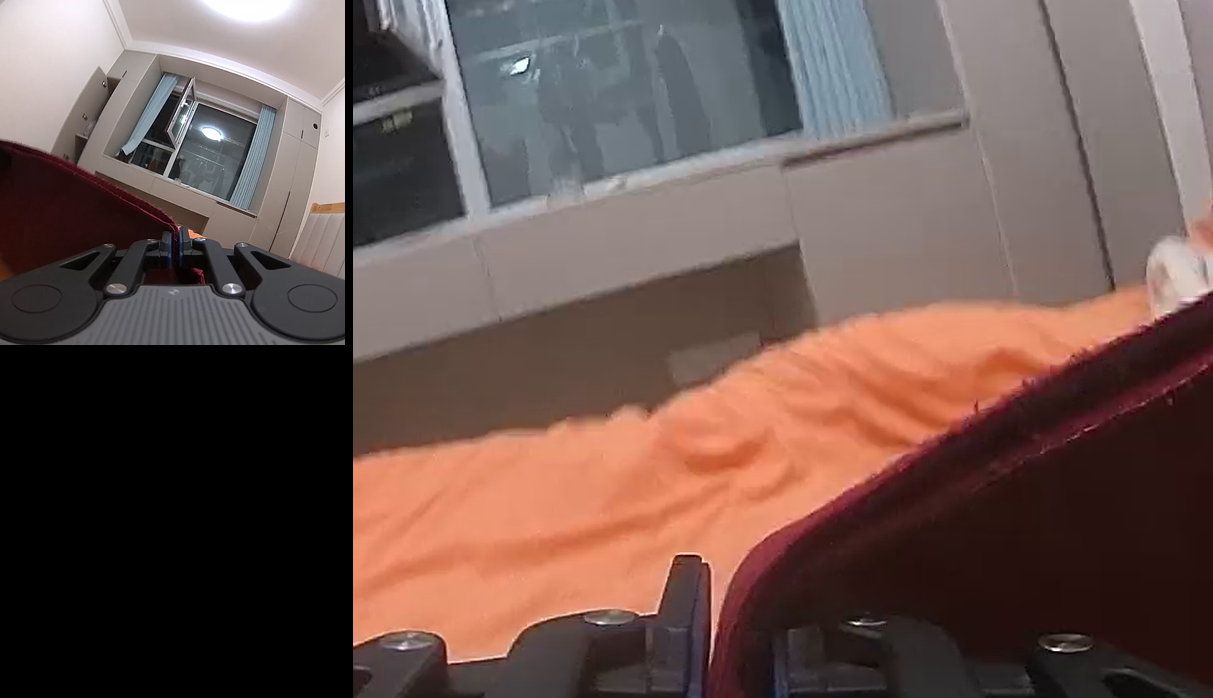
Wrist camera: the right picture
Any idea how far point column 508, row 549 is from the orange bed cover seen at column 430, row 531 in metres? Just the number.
0.16
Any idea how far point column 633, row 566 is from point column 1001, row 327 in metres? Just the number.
0.52
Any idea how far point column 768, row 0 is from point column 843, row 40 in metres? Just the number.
0.49
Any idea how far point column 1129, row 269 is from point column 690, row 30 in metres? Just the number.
1.59
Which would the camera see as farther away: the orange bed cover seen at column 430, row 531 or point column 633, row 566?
orange bed cover seen at column 430, row 531
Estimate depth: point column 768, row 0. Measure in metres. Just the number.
2.86
